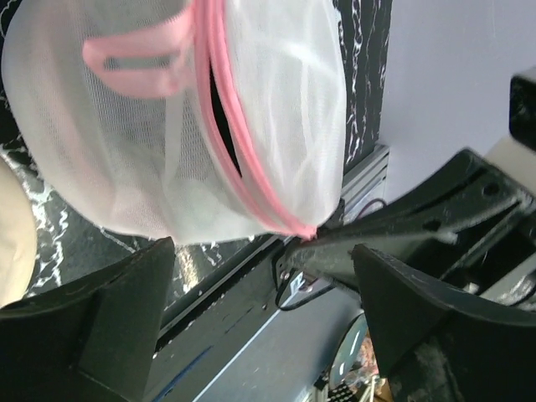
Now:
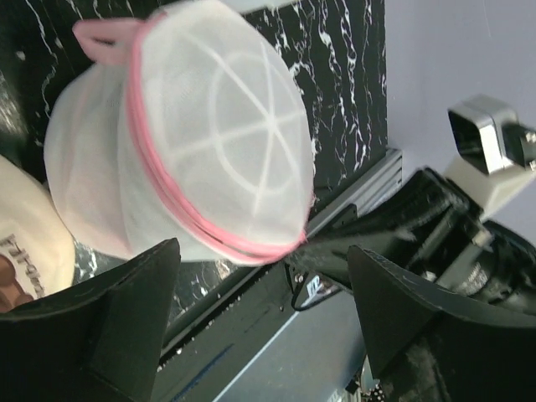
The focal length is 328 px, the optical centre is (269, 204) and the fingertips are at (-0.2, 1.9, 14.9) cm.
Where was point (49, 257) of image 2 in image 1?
[3, 248]
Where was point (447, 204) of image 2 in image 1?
[513, 202]
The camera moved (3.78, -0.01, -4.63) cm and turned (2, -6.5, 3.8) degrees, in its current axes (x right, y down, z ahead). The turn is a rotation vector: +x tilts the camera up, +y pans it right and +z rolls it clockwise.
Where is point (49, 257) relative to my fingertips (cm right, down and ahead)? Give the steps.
Match in image 1: (3, 248)
Lens distortion: small
Without the rotation = (3, 248) rotated by (-2, 6.5, -3.8) degrees = (62, 271)
Parallax in y = 271 − 257 = 14 px
Pixels from centre = 271 − 204 = 67 px
Depth = (focal length × move down − pixels from centre × move ahead) ÷ parallax = (328 × (-0.01) − 67 × (-4.63)) ÷ 14 = (-3.28 − (-310.21)) ÷ 14 = 306.93 ÷ 14 = 21.9 cm
Right of the camera ≈ -14.9 cm
Down from the camera ≈ 3.6 cm
Offset = (right, down, depth) − fingertips = (-14.9, 3.6, 21.9) − (-0.2, 1.9, 14.9) = (-14.7, 1.7, 7.0) cm
Between the fingers? no
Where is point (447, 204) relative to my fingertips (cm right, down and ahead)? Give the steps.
Match in image 1: (513, 202)
Lens distortion: small
Without the rotation = (513, 202) rotated by (-2, 6.5, -3.8) degrees = (576, 195)
Parallax in x = 576 − 447 = 129 px
Pixels from centre = 576 − 269 = 307 px
Depth = (focal length × move right − pixels from centre × move ahead) ÷ parallax = (328 × 3.78 − 307 × (-4.63)) ÷ 129 = (1239.84 − (-1421.41)) ÷ 129 = 2661.25 ÷ 129 = 20.6 cm
Right of the camera = (x − centre x) × depth ÷ focal length = (447 − 269) × 20.6 ÷ 328 = 11.2 cm
Down from the camera = (y − centre y) × depth ÷ focal length = (204 − 204) × 20.6 ÷ 328 = 0.0 cm
Offset = (right, down, depth) − fingertips = (11.2, 0.0, 20.6) − (-0.2, 1.9, 14.9) = (11.4, -1.9, 5.7) cm
Between the fingers? no
